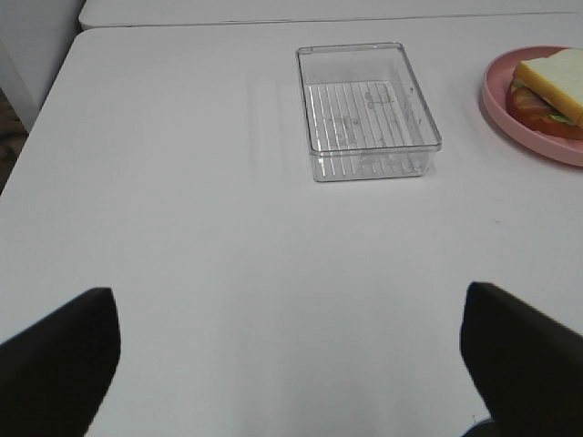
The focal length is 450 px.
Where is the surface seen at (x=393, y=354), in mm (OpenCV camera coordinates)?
(82, 124, 360)

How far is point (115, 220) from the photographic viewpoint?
0.448 m

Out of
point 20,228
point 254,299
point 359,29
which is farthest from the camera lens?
point 359,29

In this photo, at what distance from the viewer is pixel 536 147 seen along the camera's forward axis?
495 mm

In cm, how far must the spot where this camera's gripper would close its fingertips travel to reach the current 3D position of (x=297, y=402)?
24.6

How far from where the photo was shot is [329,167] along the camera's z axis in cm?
47.5

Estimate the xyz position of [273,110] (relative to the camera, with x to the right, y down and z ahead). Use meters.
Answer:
(-0.020, -0.110, 0.560)

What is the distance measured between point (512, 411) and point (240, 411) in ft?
0.892

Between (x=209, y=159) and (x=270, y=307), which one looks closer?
(x=270, y=307)

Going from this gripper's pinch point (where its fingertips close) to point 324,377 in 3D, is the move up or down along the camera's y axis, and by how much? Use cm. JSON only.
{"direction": "down", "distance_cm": 10.6}

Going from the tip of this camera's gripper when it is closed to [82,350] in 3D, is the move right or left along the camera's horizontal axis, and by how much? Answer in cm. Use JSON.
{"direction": "left", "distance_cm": 4.6}

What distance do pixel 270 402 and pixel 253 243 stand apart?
0.145m

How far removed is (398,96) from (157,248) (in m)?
0.349

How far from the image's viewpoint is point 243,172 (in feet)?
1.613

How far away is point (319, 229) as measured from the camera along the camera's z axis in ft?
1.446

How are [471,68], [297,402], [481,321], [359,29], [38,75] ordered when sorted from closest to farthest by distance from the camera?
[481,321], [297,402], [38,75], [471,68], [359,29]

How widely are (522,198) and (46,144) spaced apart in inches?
20.68

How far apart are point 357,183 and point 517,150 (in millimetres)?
191

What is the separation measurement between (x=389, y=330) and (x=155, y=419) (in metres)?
0.192

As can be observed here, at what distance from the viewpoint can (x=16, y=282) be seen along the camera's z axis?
0.403 meters

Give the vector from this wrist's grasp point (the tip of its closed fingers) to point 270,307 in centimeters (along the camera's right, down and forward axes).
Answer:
(-1.7, 6.2, 26.6)

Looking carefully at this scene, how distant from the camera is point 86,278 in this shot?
0.406 meters

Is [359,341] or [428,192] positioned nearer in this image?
[359,341]

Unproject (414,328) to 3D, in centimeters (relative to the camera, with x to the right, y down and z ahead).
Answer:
(10.3, 10.7, 37.4)

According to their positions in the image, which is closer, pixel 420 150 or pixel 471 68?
pixel 420 150

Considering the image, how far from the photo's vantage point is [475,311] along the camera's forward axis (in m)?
0.114

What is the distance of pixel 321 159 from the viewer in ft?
1.538
